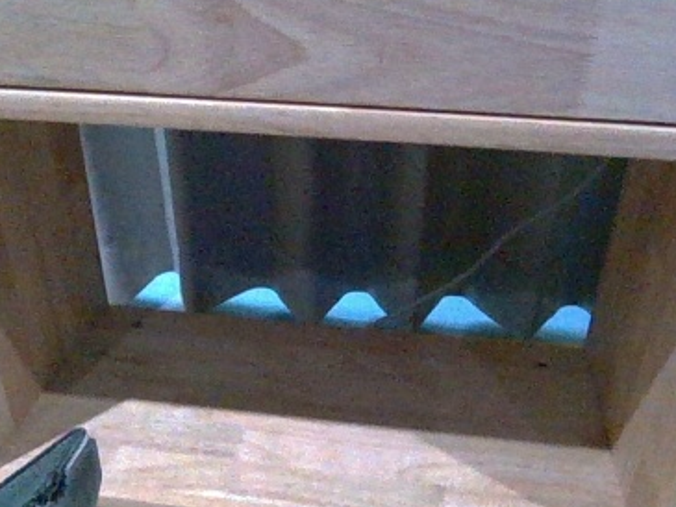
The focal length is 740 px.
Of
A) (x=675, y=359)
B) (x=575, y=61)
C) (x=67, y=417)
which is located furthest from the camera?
(x=67, y=417)

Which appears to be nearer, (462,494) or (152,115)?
(152,115)

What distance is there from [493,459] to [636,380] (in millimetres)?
138

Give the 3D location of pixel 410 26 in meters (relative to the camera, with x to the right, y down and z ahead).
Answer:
(0.036, -0.114, 0.384)

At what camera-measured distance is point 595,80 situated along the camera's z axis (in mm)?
388

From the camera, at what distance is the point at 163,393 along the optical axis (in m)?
0.712

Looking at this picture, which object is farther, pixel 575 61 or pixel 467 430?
pixel 467 430

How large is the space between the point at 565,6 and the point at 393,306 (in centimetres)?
52.8

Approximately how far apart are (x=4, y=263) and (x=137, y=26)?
0.309 m

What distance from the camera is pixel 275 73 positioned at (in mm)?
404

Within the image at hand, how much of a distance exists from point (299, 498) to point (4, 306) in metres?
0.301

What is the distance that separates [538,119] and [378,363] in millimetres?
425

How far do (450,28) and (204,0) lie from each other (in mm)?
129

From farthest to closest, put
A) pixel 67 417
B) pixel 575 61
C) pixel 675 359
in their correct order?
1. pixel 67 417
2. pixel 675 359
3. pixel 575 61

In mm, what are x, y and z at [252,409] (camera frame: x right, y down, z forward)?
(-81, 149, 692)

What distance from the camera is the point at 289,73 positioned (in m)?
0.404

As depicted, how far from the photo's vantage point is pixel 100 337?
794mm

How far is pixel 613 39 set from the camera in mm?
378

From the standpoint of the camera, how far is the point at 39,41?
0.418 m

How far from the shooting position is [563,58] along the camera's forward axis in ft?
1.265

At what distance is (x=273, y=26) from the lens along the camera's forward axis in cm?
39.3

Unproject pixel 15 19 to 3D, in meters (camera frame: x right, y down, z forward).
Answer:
(-0.178, -0.128, 0.412)
